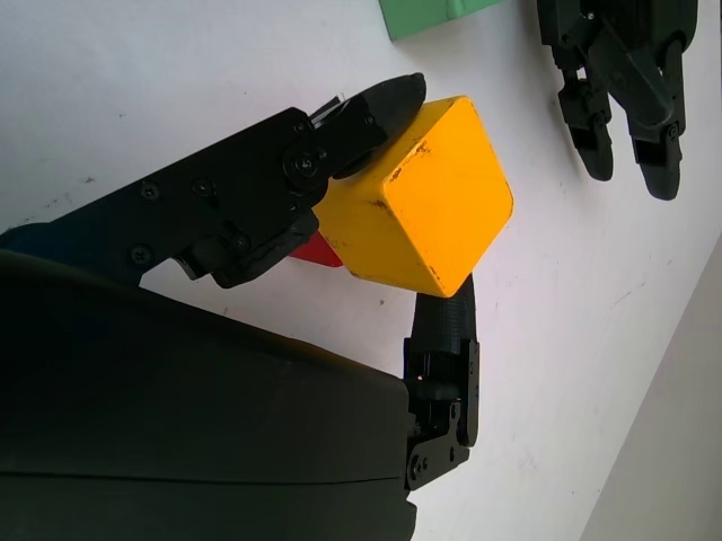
Query: I want to know how far pixel (99,102) is from the camera. Answer in centimeters.
Result: 15.8
Query: Judging by depth only, is pixel (653,342) nearer to the viewer than the yellow block seen at (423,203)?
Result: nope
Query: How far is the yellow block seen at (423,203) located from pixel (706,264) (centimeters)?
Result: 90.5
Query: From where the camera sits, does pixel (706,264) lie nearer than pixel (538,318)?
Result: nope
Query: Find the distance between pixel (538,318) and pixel (99,102). Answer in centimeters.
Result: 36.1
Query: How far is pixel (513,352) from where the picture was taken (centimeters)?
Result: 37.7
Query: Which sits closer to the camera, pixel (623,336) or pixel (512,248), in this frame?
Result: pixel (512,248)
